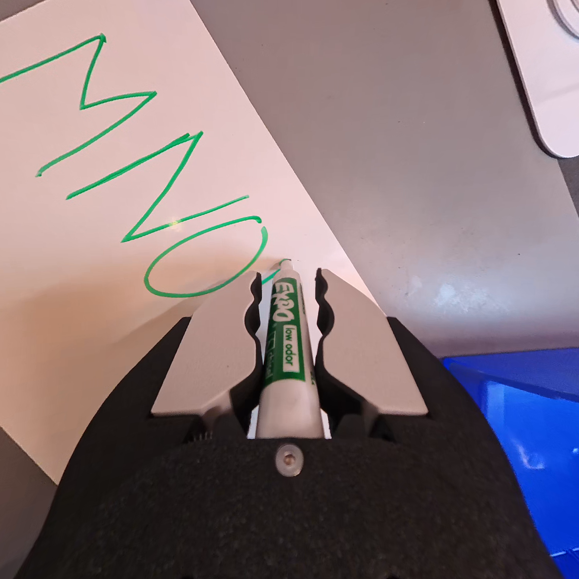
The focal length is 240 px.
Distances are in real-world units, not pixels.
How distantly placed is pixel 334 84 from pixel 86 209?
177mm

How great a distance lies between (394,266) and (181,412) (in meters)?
0.164

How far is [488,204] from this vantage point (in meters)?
0.189

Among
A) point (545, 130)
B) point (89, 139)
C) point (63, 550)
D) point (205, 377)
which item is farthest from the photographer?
point (545, 130)

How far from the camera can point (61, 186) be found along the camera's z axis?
140mm

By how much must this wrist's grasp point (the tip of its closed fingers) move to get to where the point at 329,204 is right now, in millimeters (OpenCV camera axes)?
(28, -51, 24)

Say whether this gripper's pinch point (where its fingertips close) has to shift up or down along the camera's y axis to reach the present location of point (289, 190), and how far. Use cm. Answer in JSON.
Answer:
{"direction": "up", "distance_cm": 5.8}

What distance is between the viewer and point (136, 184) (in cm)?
14.6

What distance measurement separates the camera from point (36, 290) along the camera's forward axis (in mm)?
141

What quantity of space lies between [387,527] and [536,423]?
0.264 metres

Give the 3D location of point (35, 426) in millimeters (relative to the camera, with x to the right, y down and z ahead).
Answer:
(-151, 81, 144)

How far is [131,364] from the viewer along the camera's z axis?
151 millimetres

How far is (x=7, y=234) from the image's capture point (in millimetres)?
137

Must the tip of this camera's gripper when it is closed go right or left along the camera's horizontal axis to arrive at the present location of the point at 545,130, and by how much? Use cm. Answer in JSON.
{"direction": "right", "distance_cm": 19.9}

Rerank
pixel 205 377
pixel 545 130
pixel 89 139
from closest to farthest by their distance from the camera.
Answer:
1. pixel 205 377
2. pixel 89 139
3. pixel 545 130

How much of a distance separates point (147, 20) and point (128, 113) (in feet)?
0.182

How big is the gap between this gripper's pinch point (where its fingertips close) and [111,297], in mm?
109

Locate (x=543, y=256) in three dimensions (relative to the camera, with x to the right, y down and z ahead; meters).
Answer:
(0.209, -0.027, 0.200)

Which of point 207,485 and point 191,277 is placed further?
point 191,277

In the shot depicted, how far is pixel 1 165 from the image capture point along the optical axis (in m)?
0.134

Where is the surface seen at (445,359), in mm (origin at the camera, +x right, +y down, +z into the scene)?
(119, 54, 185)

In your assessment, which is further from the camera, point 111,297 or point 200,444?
point 111,297

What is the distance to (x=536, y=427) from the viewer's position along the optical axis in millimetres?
206

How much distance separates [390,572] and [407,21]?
0.275 m

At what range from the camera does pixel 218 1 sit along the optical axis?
0.490 feet

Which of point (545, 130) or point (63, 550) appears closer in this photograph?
point (63, 550)

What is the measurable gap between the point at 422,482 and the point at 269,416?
0.115ft
